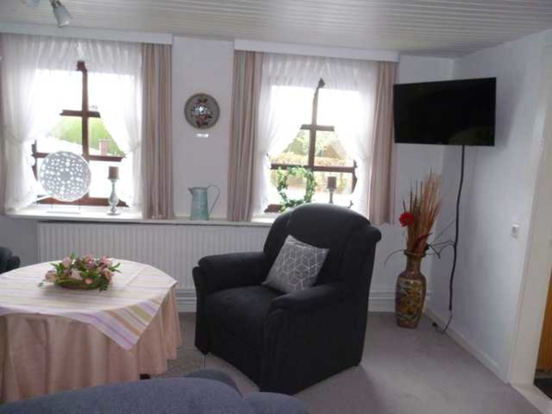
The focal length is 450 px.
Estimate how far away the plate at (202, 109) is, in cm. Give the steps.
Opposite edges: (201, 92), (201, 129)
True size ≈ 28.0 cm
Size in pixels = 129 - 92 = 37 px
Depth = focal length · true size / size in pixels = 450 · 28.0 / 37 = 340.5 cm
